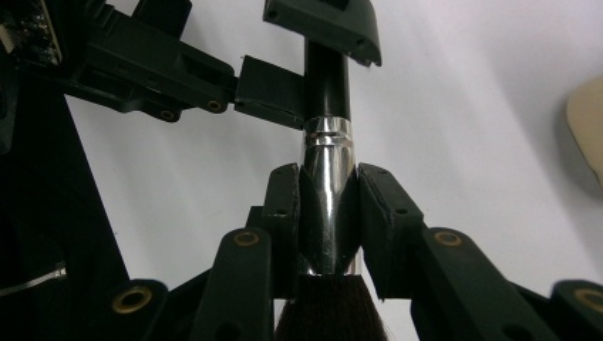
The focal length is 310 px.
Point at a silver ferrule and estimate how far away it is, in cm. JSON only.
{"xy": [329, 226], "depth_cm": 7.8}
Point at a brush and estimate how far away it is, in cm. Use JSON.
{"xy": [329, 314], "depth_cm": 6.8}
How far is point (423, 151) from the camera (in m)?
0.195
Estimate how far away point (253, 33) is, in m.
0.209
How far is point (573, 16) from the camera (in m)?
0.194
